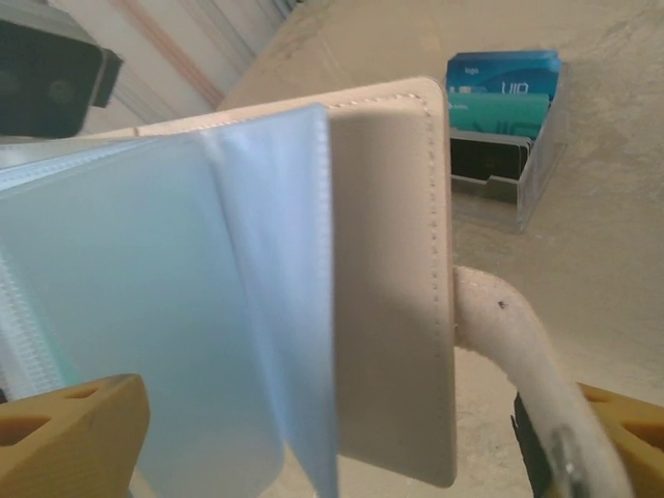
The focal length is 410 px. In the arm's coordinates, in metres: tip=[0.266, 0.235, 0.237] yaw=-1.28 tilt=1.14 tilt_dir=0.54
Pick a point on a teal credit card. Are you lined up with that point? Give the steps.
Teal credit card: at (517, 114)
Where the gripper would land if lowered straight down: (501, 480)
Gap right in the picture ≈ 0.074 m
Gap up in the picture ≈ 0.238 m
Picture right, in the arm's axes = (cos(yaw), sin(yaw)) = (cos(-1.28), sin(-1.28)) = (0.287, -0.958)
Picture up, in the arm's axes = (-sin(yaw), cos(yaw)) = (0.958, 0.287)
Move = gap right * picture right + gap up * picture up = 0.074 * (0.287, -0.958) + 0.238 * (0.958, 0.287) = (0.249, -0.003) m
Goal = tip + move = (0.266, 0.235) + (0.249, -0.003) = (0.515, 0.232) m
Distance to move = sqrt(0.249^2 + (-0.003)^2) = 0.249 m
Lined up (within 0.02 m)? 0.249 >= 0.02, so no
